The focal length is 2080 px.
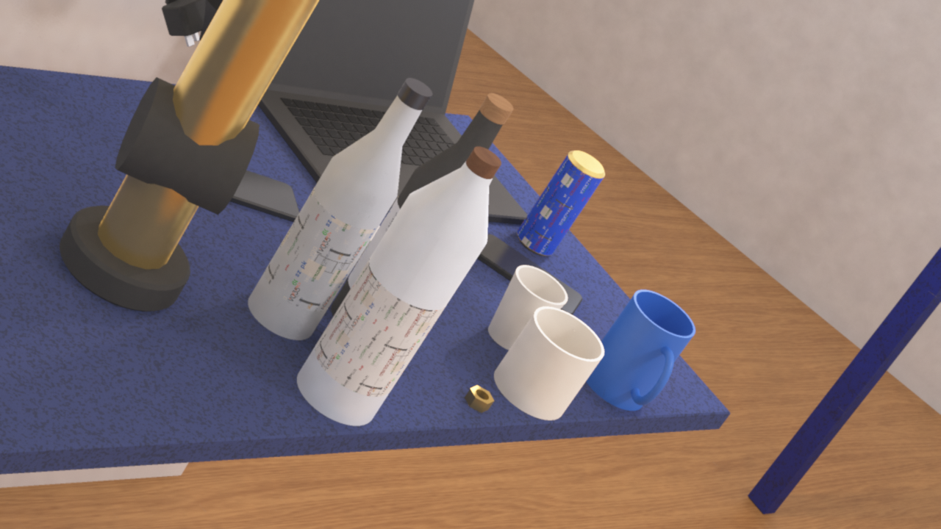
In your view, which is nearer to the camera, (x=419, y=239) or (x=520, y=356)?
(x=419, y=239)

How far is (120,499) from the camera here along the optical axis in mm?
3133

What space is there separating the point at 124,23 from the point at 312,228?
1.854ft

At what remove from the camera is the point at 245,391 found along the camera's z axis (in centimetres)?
202.5

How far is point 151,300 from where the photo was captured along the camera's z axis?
6.669 feet

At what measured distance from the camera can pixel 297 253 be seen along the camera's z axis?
2.10 meters

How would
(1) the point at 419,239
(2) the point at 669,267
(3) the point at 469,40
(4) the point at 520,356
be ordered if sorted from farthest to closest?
(3) the point at 469,40, (2) the point at 669,267, (4) the point at 520,356, (1) the point at 419,239

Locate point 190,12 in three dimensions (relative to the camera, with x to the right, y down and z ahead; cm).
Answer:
(-31.5, -28.2, 233.3)

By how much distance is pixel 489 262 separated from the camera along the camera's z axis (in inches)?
98.60

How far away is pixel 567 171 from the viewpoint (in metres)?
2.55

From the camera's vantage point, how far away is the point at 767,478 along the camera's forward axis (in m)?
4.13

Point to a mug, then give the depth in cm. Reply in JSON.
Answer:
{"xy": [548, 363], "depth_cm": 224.5}

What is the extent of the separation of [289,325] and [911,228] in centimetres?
307.1

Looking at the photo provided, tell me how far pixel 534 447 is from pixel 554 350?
5.478 feet

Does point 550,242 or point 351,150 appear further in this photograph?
point 550,242

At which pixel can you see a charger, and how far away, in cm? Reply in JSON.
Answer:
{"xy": [185, 19], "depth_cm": 233.1}

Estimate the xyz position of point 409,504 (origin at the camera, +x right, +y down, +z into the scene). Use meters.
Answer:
(-0.103, 0.407, 3.523)

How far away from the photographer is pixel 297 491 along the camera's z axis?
338.4cm

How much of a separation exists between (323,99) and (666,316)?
1.733 ft
